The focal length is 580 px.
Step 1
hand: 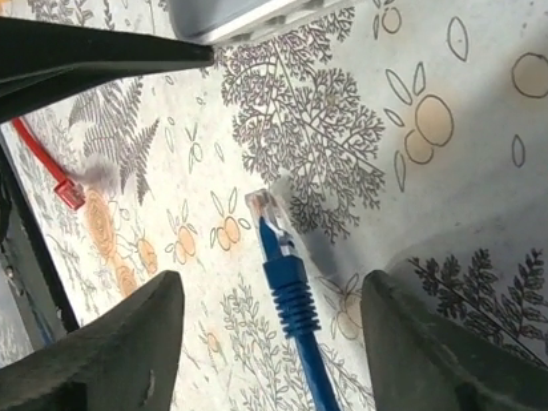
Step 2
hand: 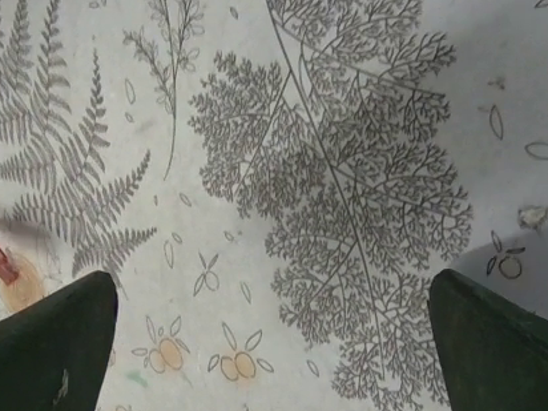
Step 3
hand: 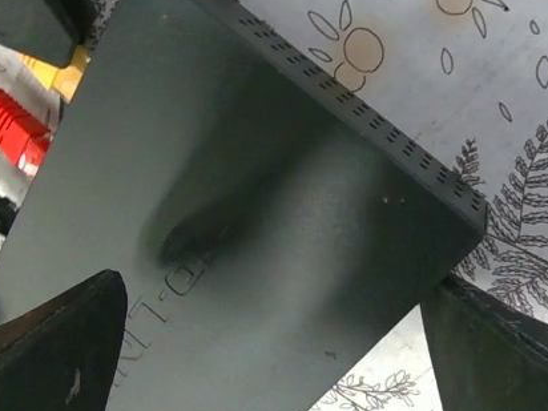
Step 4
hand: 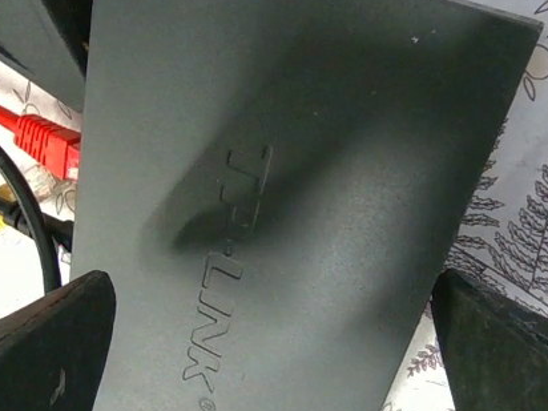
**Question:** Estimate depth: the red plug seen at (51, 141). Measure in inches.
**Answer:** About 6.7 inches.

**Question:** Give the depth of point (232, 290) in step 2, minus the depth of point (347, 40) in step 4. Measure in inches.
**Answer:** 3.1 inches.

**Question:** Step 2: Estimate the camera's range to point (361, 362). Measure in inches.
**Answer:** About 6.8 inches.

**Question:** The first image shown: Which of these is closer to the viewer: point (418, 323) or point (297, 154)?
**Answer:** Point (418, 323).

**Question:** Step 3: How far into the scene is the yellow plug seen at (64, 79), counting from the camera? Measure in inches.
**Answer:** About 6.4 inches.

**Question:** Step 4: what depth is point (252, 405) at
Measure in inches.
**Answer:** About 6.3 inches.

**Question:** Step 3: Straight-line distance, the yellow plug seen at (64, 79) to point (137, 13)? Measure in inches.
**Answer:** About 1.6 inches.

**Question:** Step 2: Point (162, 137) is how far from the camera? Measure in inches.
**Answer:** About 7.9 inches.

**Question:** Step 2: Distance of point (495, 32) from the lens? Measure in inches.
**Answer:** About 5.2 inches.

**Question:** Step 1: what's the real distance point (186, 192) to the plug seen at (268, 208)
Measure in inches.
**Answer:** About 2.4 inches.

